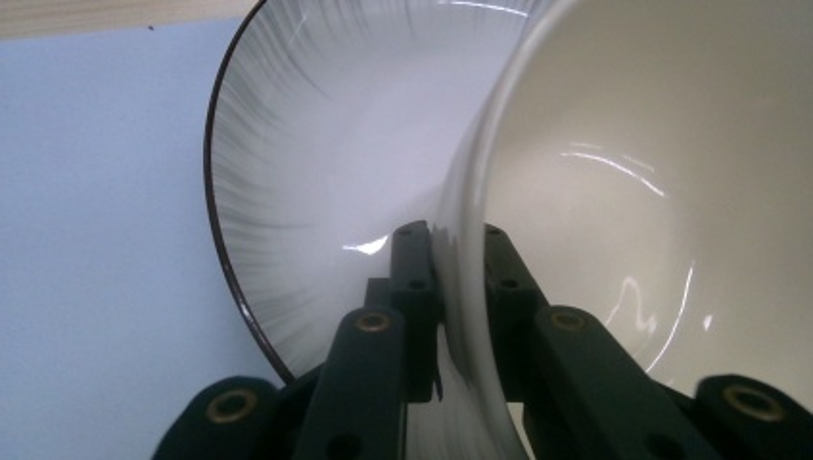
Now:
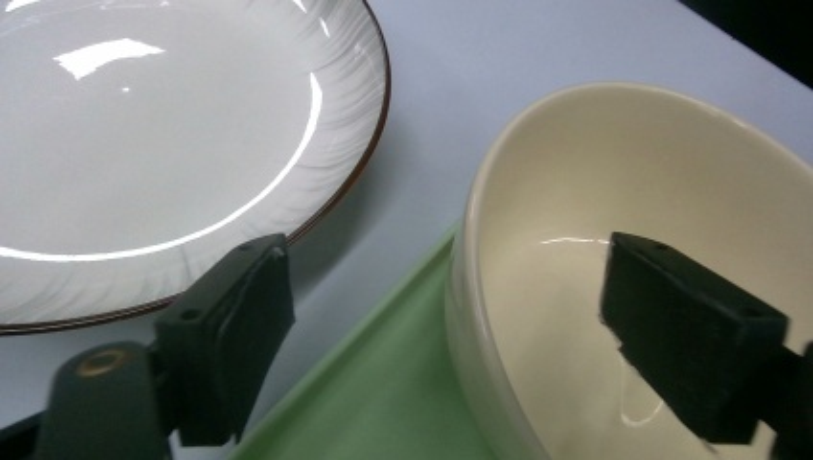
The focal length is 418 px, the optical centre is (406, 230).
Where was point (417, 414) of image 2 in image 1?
out of view
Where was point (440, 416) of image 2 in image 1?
out of view
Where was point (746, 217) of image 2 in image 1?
out of view
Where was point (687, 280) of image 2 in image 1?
on the gripper
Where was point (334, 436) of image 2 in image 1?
out of view
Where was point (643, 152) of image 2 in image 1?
out of view
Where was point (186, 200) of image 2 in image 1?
hidden
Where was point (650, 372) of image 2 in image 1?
on the gripper
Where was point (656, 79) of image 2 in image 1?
out of view
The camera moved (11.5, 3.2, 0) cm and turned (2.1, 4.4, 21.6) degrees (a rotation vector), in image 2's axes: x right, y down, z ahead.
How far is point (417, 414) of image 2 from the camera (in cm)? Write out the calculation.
Match in image 1: out of view, so can't triangulate
Estimated depth ≈ 12.5 cm
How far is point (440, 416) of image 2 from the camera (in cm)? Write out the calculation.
Match in image 1: out of view, so can't triangulate
Estimated depth ≈ 12.6 cm
